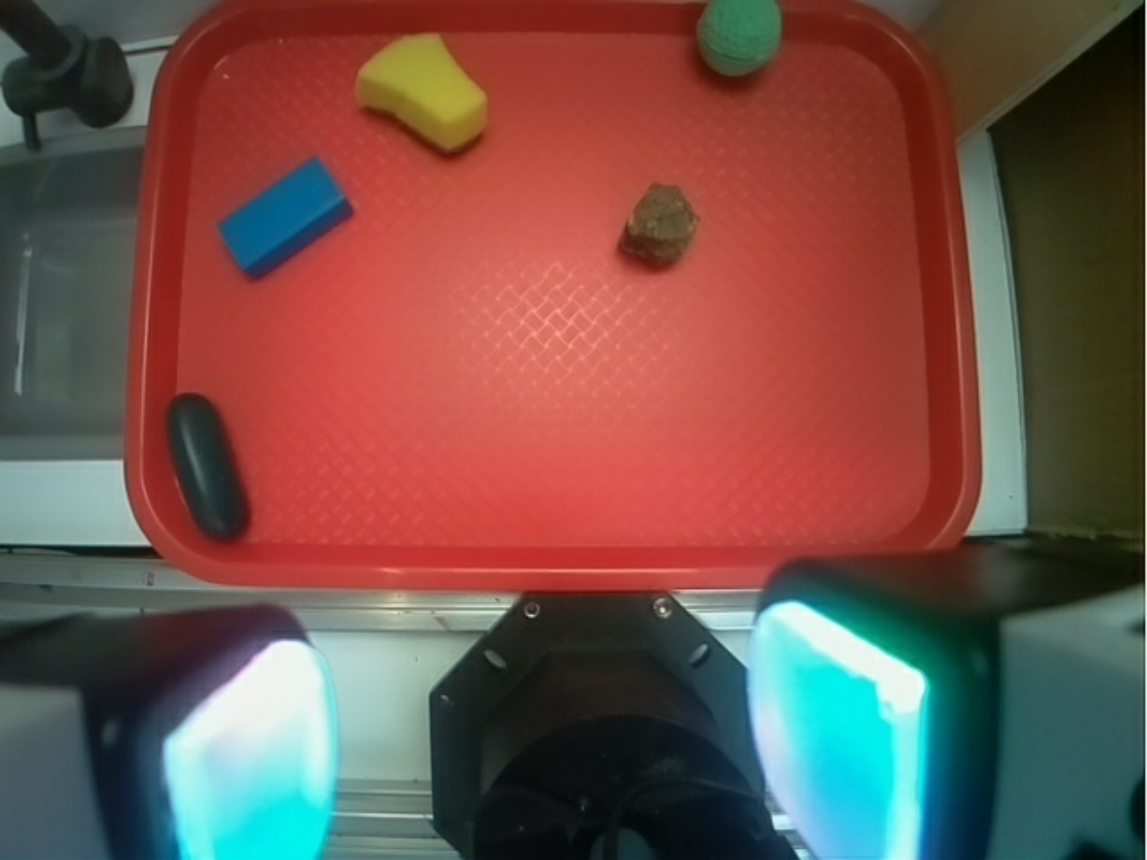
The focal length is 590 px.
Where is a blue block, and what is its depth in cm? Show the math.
Pixel: (305, 205)
Opposite edges: (231, 255), (333, 185)
Apparent span = sqrt((333 - 231)^2 + (255 - 185)^2) = 124 px
True span: about 5.9 cm
Depth = focal length * true span / apparent span = 590 * 5.9 / 124 = 28.1 cm
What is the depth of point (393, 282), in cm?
28.5
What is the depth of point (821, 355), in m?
0.288
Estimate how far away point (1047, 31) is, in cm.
22.1
